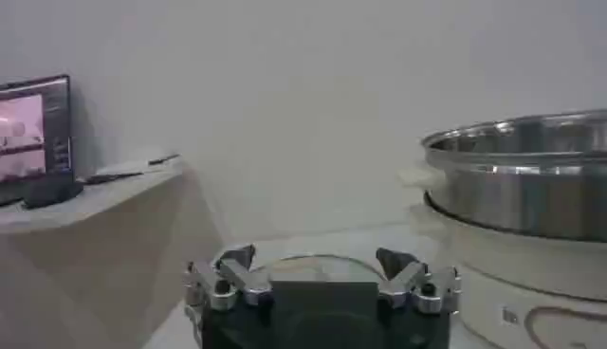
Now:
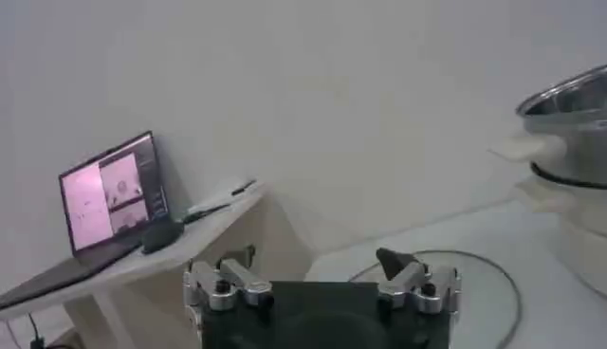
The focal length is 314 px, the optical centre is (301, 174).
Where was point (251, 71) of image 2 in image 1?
[196, 42]
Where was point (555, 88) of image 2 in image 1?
[456, 131]
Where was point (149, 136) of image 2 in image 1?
[65, 80]
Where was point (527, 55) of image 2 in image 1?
[449, 97]
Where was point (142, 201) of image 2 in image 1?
[41, 150]
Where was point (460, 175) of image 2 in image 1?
[373, 191]
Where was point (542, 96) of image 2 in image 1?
[446, 135]
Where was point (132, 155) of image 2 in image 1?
[39, 96]
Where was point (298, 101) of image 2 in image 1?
[238, 85]
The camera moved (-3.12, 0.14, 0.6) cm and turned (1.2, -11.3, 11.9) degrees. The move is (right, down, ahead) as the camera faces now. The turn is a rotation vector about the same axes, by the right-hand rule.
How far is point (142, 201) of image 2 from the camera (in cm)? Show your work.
Match in image 1: (41, 150)
Lens distortion: small
With the camera's turn undone = (41, 150) rotated by (-1.2, 11.3, -11.9) degrees = (133, 201)
Disparity in x = 133 − 142 = -9 px, too small to triangulate
Depth by eye ≈ 83.9 cm
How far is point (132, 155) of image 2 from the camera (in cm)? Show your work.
Match in image 1: (39, 96)
Lens distortion: small
With the camera's turn undone = (39, 96) rotated by (-1.2, 11.3, -11.9) degrees = (123, 155)
Disparity in x = 123 − 132 = -9 px, too small to triangulate
Depth by eye ≈ 86.0 cm
